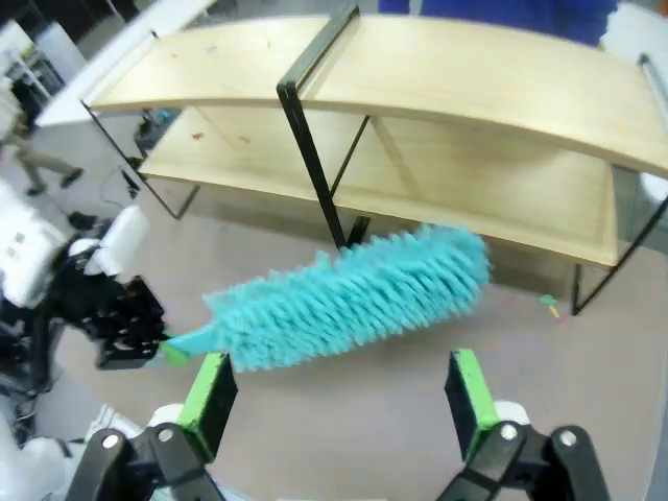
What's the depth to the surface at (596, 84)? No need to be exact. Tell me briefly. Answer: About 30 cm from the camera.
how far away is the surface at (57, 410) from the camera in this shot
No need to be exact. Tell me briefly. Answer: About 157 cm from the camera.
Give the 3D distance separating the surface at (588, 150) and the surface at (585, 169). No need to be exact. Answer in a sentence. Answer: I get 24 cm.
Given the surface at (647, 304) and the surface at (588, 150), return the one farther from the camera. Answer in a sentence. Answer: The surface at (647, 304) is further.
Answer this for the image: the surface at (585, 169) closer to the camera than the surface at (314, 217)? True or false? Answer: True
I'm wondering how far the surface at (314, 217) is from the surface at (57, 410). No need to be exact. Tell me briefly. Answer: Around 197 cm, point to point.
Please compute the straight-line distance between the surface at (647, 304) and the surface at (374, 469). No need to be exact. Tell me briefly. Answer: Roughly 53 cm.
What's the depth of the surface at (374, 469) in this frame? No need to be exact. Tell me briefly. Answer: Depth: 48 cm.
